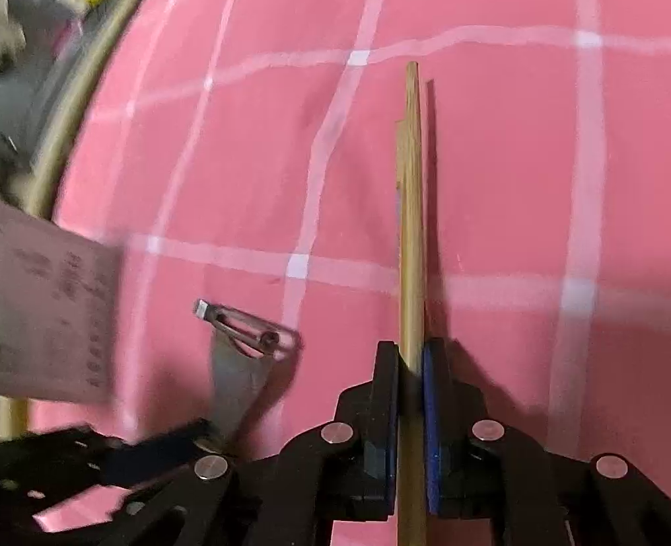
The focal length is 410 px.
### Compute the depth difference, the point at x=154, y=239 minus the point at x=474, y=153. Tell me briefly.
The point at x=154, y=239 is farther by 9.4 cm.

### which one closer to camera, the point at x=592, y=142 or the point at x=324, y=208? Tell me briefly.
The closer one is the point at x=592, y=142.

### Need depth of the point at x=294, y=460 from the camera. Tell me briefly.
About 7.5 cm from the camera.

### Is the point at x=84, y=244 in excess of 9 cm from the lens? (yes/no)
yes

